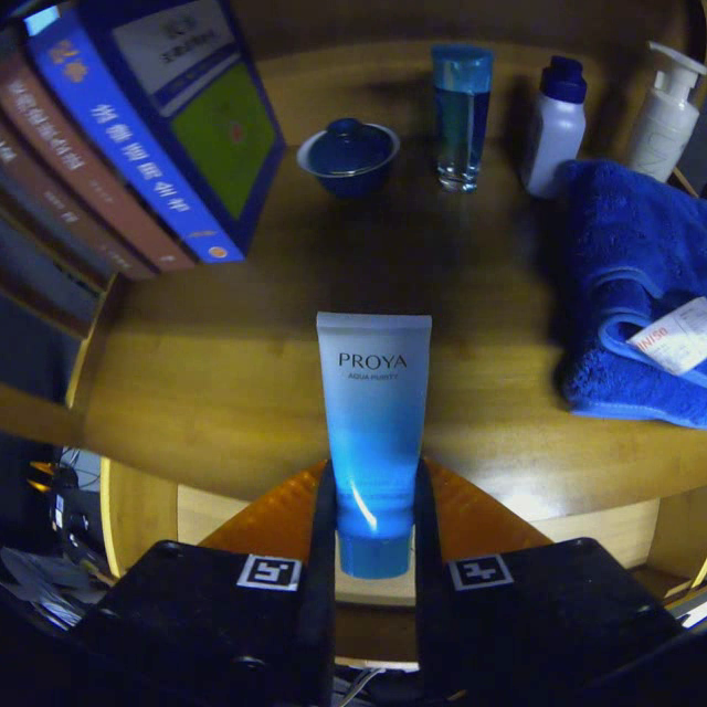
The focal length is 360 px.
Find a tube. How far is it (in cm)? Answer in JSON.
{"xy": [373, 346], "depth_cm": 10.5}
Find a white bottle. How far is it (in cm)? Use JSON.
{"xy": [658, 158], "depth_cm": 18.2}
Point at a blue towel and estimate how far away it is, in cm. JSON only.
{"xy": [667, 250], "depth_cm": 13.8}
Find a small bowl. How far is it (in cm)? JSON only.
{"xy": [349, 186], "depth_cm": 24.4}
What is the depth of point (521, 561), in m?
0.058
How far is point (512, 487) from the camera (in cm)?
16.8
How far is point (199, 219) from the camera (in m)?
0.208
